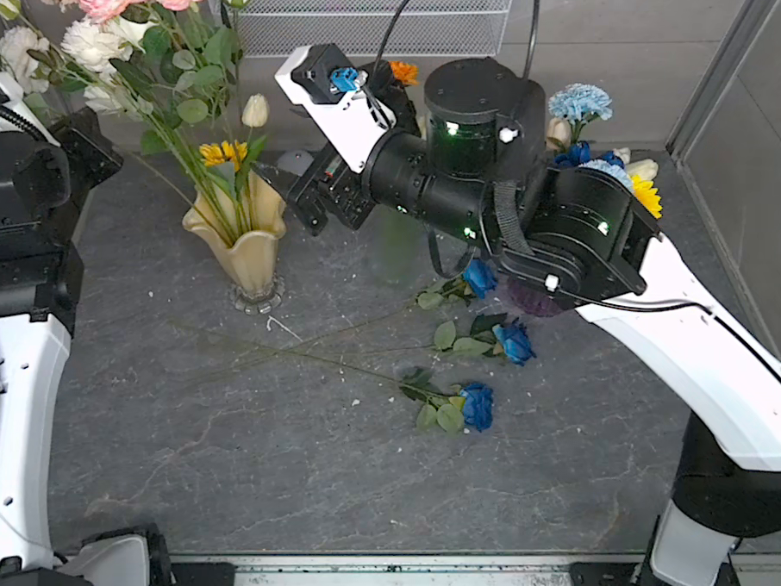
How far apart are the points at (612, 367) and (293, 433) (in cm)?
48.6
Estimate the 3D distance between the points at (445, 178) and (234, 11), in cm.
52.0
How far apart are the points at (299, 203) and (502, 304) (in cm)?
64.7
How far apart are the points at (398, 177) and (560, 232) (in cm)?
11.9
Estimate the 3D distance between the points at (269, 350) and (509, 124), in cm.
69.5
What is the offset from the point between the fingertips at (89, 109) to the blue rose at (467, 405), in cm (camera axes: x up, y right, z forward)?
-38.3, 45.4, 16.1
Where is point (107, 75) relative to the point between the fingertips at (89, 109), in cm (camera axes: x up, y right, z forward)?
4.9, 0.0, 5.3
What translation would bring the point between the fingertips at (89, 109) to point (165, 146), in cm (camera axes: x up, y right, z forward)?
-3.2, 5.5, 10.2
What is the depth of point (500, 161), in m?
0.38
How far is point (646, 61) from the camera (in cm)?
111.9
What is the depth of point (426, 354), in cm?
95.7
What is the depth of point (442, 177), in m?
0.40
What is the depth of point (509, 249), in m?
0.40
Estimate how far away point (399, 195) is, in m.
0.45
